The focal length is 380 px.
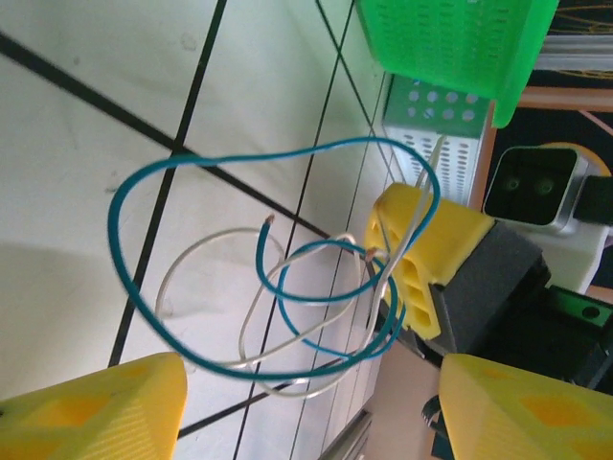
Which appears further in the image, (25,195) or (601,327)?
(601,327)

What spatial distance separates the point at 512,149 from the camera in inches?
8.15

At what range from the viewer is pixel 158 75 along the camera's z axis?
0.342 feet

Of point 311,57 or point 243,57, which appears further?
point 311,57

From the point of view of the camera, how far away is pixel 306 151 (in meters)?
0.199

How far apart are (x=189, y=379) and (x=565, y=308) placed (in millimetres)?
161

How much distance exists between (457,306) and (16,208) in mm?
137

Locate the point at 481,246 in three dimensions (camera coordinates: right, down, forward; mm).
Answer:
(66, 5, 140)

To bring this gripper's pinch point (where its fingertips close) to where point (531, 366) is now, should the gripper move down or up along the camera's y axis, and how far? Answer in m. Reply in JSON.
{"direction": "down", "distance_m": 0.019}

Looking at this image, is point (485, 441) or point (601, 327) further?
point (601, 327)

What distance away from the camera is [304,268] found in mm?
234

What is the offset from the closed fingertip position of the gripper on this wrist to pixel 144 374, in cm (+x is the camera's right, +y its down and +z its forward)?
(-3.5, -0.5, -1.6)

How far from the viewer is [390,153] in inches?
15.58

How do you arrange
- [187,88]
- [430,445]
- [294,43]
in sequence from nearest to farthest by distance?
[187,88] → [294,43] → [430,445]

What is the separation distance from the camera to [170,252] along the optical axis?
123 millimetres

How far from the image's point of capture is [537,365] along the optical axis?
149 millimetres

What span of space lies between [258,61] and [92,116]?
0.076 metres

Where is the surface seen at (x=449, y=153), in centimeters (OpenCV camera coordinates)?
(13.3, -7.2, 34.5)

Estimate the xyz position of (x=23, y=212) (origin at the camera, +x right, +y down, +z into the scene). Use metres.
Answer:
(-0.060, -0.004, 0.079)

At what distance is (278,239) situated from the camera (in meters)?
0.193

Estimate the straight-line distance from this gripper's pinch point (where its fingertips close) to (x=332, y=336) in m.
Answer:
0.241

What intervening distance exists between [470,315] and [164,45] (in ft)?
0.458

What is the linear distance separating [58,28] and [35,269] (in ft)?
0.171

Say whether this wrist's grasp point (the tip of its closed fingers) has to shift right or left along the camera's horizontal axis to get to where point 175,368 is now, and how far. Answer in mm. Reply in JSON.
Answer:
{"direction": "left", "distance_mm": 31}

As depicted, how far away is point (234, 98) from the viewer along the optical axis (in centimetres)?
13.7

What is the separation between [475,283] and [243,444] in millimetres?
148

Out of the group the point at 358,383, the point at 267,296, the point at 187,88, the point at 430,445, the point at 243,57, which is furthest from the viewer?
the point at 430,445
